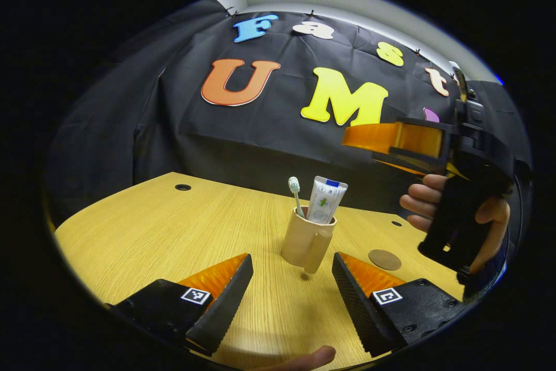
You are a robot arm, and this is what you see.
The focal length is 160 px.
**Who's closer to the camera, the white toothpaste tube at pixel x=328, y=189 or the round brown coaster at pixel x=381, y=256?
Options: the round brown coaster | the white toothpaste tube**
the white toothpaste tube

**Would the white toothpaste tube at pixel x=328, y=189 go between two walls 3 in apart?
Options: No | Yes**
Yes

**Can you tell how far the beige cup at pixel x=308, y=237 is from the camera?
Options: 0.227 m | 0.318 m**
0.227 m

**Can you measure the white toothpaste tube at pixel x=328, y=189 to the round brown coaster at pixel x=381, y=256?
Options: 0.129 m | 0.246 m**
0.246 m

